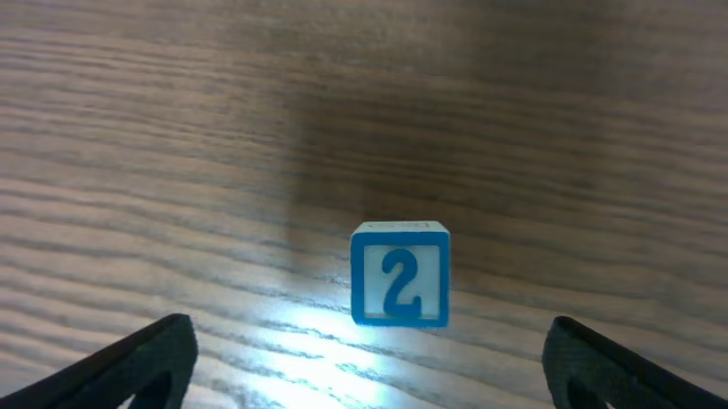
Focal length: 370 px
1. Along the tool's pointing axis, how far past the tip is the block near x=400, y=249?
About 20 millimeters.
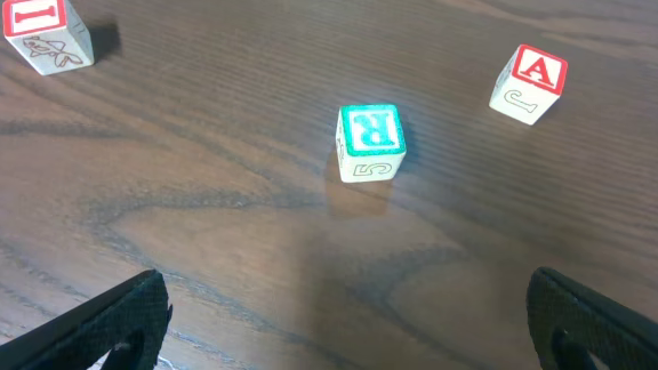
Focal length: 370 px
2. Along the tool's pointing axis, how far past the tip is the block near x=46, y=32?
About 133 millimeters.
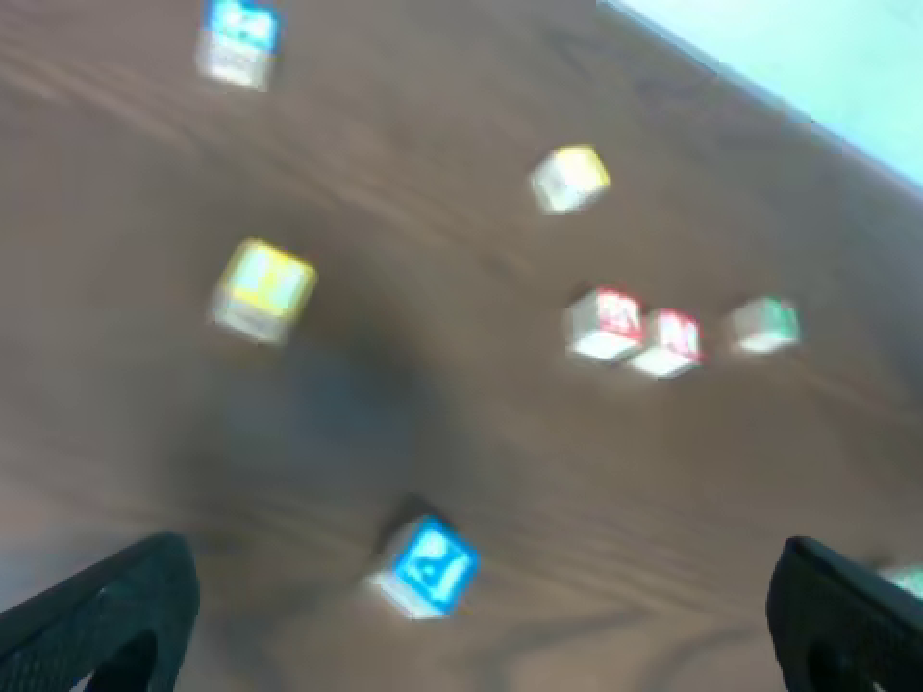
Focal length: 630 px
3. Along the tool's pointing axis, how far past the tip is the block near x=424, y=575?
About 118 millimeters.
